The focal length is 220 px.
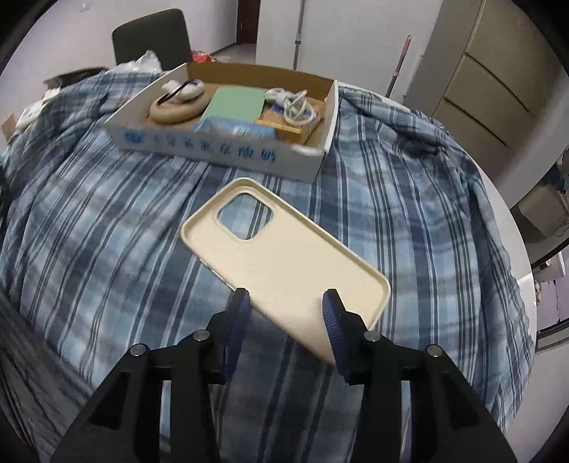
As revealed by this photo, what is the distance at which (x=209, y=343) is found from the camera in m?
0.07

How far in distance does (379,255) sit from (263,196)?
0.346 feet

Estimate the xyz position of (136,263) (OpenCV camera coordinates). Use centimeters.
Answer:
(-10.8, 1.9, 13.3)

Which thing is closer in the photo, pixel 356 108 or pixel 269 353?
pixel 269 353

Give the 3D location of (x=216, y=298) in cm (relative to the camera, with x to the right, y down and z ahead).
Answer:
(-4.3, 3.9, 13.3)

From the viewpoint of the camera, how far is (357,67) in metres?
0.92

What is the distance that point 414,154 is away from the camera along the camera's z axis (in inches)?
9.40

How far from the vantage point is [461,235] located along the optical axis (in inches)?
6.28

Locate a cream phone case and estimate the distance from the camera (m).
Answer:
(284, 256), 0.153 m

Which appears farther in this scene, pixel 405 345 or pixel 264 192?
pixel 264 192

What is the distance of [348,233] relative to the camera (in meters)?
0.17

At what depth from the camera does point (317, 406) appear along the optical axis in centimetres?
10.6

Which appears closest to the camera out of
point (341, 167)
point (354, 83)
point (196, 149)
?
point (196, 149)

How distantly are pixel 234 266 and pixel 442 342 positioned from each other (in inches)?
7.04

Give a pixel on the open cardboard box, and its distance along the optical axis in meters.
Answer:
(213, 151), 0.172 meters

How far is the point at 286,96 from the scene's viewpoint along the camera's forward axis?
20.3cm

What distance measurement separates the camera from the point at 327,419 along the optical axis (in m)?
0.10

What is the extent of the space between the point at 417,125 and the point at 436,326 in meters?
0.23

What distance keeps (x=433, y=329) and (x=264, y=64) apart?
1.47m
